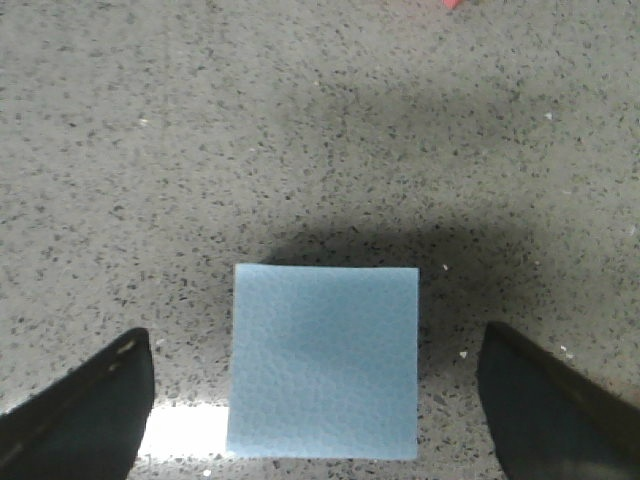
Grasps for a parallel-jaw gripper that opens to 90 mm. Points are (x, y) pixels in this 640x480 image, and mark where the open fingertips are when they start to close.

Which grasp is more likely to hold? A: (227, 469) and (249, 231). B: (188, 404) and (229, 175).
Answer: A

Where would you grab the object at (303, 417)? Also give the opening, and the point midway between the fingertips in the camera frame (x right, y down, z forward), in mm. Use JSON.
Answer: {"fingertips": [[210, 349], [426, 350]], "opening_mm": 82, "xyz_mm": [1, 46, 187]}

